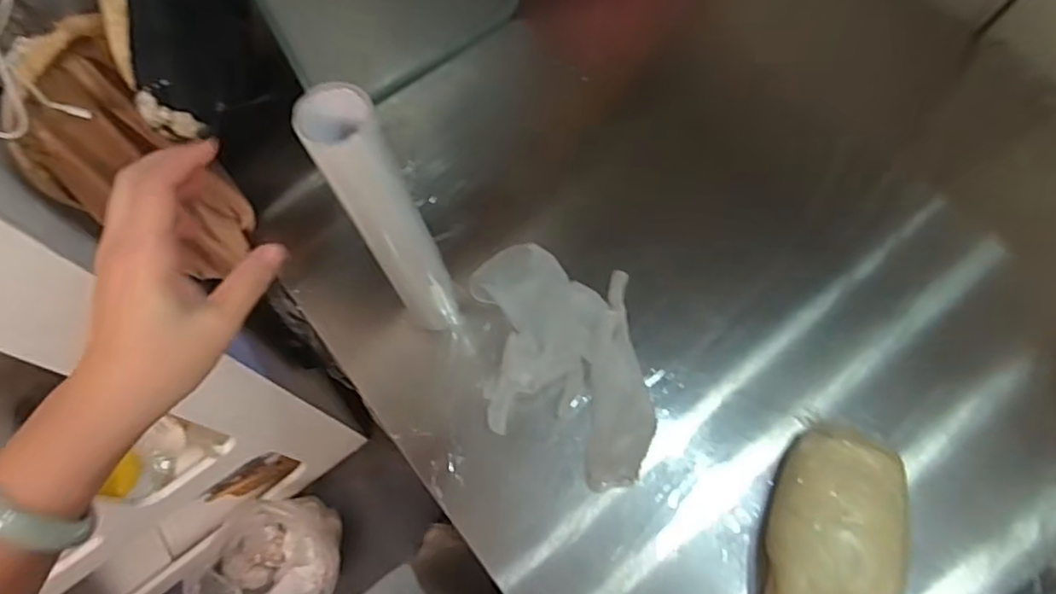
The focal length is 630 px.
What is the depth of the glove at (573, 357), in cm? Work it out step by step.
Endpoints: (553, 255), (592, 490)
True size ~ 22.9 cm
Size in pixels = sqrt((592 - 553)**2 + (490 - 255)**2) = 238 px
Depth = focal length * true size / size in pixels = 630 * 22.9 / 238 = 60.6 cm
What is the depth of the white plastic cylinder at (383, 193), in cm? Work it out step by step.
Endpoints: (317, 85), (440, 331)
True size ~ 21.9 cm
Size in pixels = sqrt((440 - 317)**2 + (331 - 85)**2) = 275 px
Depth = focal length * true size / size in pixels = 630 * 21.9 / 275 = 50.2 cm
